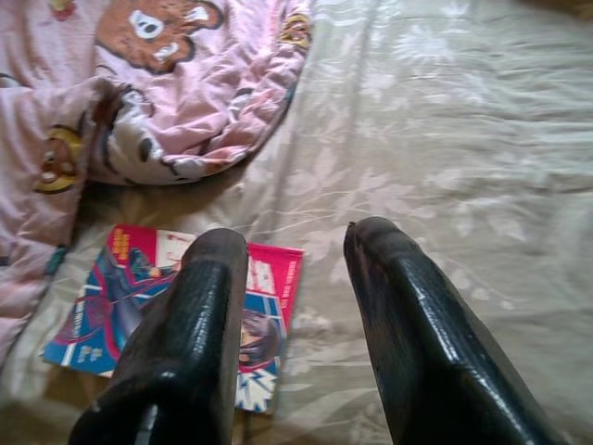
How far is pixel 399,310 from where the picture was taken? A rough figure will do. 7 centimeters
What distance is there between the book at 120,305 and pixel 562,230? A rough figure will do. 43 centimeters
Which is closest to the camera between the book at 120,305 and pixel 234,38? the book at 120,305
Find the distance between pixel 60,54 and the camera. A rough figure will do. 54 centimeters
What's the depth to pixel 562,230? A rough figure will do. 36 centimeters
